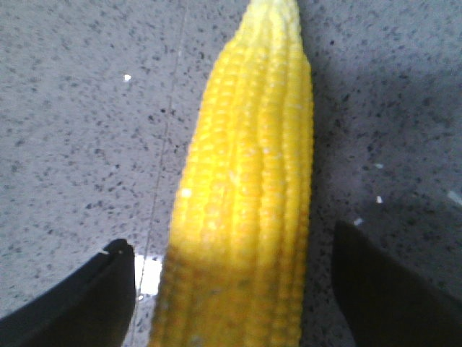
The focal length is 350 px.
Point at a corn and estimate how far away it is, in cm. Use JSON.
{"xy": [233, 281], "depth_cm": 10.5}
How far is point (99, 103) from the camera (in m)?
0.17
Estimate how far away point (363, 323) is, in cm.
9.7
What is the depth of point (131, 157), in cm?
16.8
